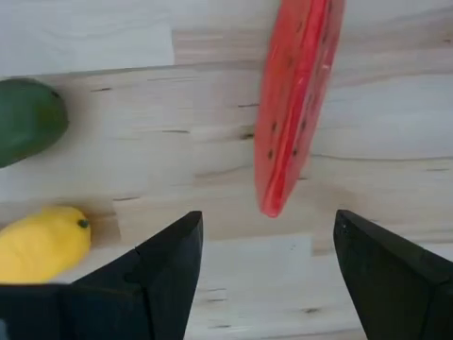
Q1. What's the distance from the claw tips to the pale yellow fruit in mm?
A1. 161 millimetres

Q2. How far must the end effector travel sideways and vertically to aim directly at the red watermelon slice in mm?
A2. right: 19 millimetres, up: 60 millimetres

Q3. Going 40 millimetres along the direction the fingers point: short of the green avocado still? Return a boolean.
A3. true

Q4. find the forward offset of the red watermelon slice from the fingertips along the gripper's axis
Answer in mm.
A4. 58 millimetres

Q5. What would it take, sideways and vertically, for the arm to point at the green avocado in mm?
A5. left: 143 millimetres, up: 22 millimetres

